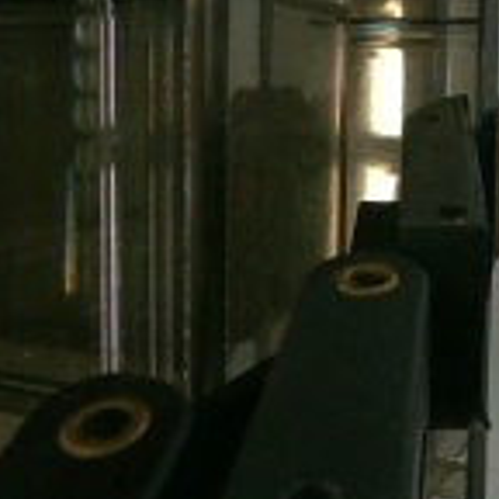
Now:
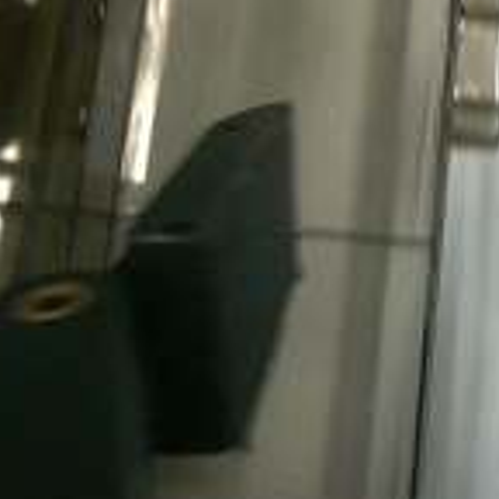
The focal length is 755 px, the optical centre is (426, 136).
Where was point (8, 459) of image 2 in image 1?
on the gripper
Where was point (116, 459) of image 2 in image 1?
on the gripper
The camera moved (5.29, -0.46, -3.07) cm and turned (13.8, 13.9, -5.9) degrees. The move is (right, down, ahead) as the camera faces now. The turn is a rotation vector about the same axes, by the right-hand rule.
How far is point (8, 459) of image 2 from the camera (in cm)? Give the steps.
Match in image 1: it moves with the camera, so can't triangulate
Depth by eye ≈ 5.1 cm
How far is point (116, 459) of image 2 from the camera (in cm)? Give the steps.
Match in image 1: it moves with the camera, so can't triangulate
Depth by eye ≈ 5.2 cm
